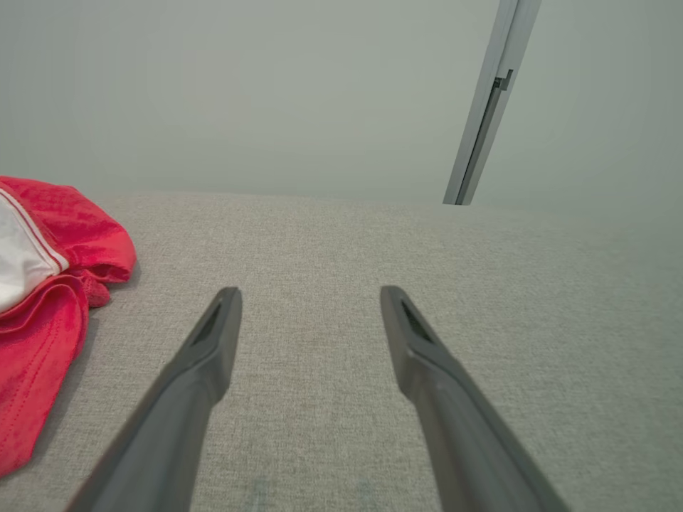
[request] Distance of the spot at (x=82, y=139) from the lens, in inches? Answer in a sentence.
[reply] The spot at (x=82, y=139) has a depth from the camera of 24.8 in.
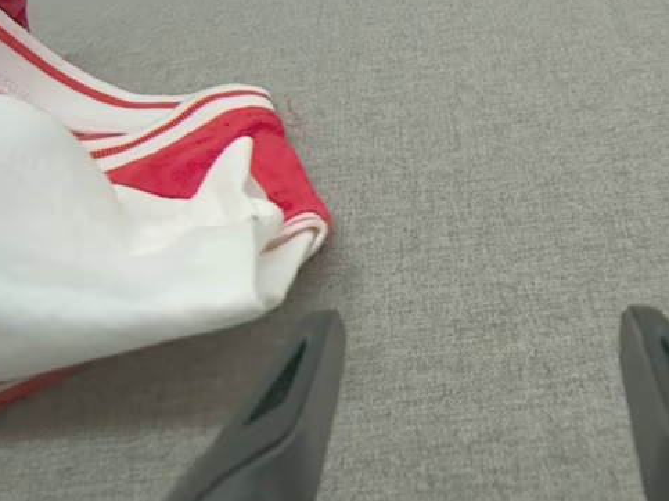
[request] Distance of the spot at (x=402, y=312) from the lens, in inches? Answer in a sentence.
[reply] The spot at (x=402, y=312) has a depth from the camera of 6.4 in.
